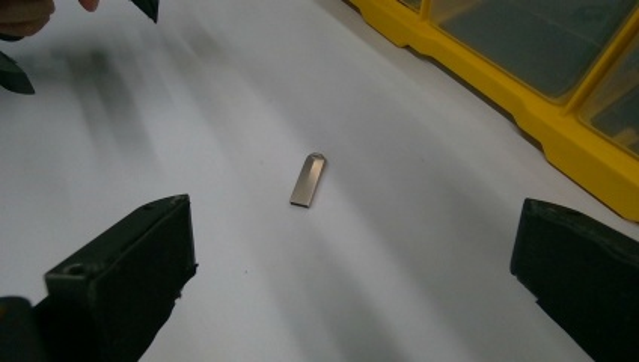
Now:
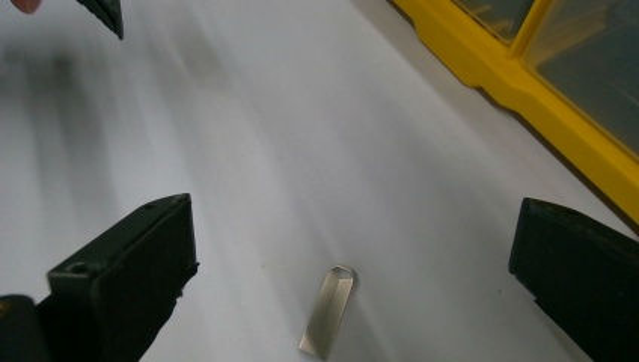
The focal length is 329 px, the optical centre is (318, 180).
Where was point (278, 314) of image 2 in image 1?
[273, 188]
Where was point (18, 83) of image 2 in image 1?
[65, 71]
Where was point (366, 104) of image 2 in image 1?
[329, 64]
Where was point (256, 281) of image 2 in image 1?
[257, 172]
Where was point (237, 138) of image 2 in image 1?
[237, 91]
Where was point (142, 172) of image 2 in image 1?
[168, 118]
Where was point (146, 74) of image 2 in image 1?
[164, 58]
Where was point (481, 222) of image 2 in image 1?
[409, 124]
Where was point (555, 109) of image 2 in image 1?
[450, 47]
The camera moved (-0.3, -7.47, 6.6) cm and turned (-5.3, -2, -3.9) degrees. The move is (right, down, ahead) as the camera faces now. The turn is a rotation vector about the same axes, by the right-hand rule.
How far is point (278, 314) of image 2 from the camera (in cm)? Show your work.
Same point in image 1: (273, 188)
Lens distortion: small
Without the rotation = (273, 188) rotated by (5.3, 2, 3.9) degrees = (285, 155)
Shift in y = 155 - 314 = -159 px
Pixels from centre = 155 - 180 = -25 px
Depth = (focal length * move down - pixels from centre * move ahead) / shift = (329 * (-7.47) - (-25) * 6.6) / (-159) = (-2457.63 - (-165)) / (-159) = -2292.63 / (-159) = 14.4 cm
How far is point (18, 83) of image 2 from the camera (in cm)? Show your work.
Same point in image 1: (65, 71)
Lens distortion: small
Without the rotation = (65, 71) rotated by (5.3, 2, 3.9) degrees = (83, 22)
Shift in x = 83 - 18 = 65 px
Pixels from centre = 83 - 318 = -235 px
Depth = (focal length * move right - pixels from centre * move ahead) / shift = (329 * (-0.3) - (-235) * 6.6) / 65 = (-98.7 - (-1551)) / 65 = 1452.3 / 65 = 22.3 cm
